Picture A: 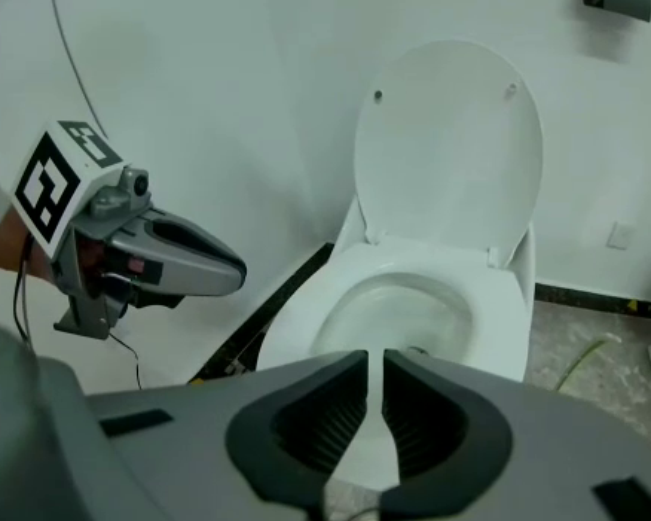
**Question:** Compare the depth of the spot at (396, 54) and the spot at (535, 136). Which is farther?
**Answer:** the spot at (396, 54)

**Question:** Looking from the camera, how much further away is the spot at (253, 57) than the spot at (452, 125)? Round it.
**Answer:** 14 in

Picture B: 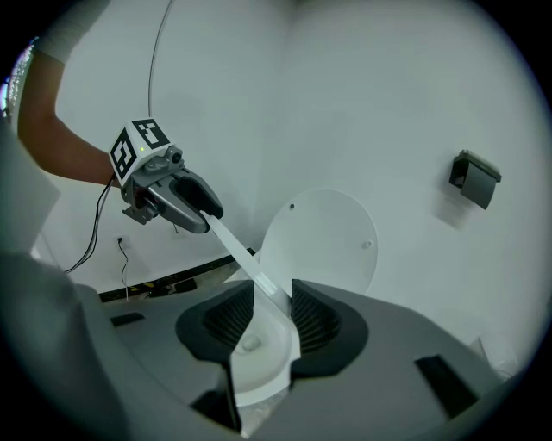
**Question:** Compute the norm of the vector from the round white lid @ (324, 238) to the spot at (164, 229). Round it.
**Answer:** 32 in

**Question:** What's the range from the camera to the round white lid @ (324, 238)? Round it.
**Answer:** 14 in

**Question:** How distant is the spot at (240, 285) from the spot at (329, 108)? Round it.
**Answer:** 32 in

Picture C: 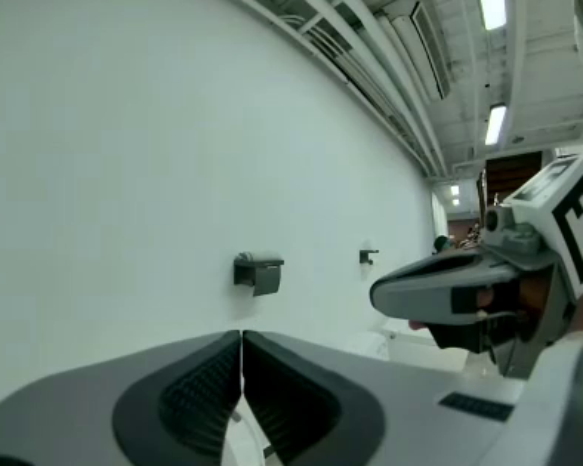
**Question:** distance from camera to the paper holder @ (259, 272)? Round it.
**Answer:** 31 in

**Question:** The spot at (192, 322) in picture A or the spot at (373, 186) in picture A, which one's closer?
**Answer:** the spot at (373, 186) in picture A

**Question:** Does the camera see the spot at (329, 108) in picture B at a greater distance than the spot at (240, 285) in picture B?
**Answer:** yes

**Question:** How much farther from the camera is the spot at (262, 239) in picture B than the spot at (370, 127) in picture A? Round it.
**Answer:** 24 in

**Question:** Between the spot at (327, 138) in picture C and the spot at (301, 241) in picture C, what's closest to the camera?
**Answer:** the spot at (301, 241) in picture C

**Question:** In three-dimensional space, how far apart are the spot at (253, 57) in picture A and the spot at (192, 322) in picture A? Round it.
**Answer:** 38 in

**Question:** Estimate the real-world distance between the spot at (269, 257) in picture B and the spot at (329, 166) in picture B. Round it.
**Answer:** 20 in

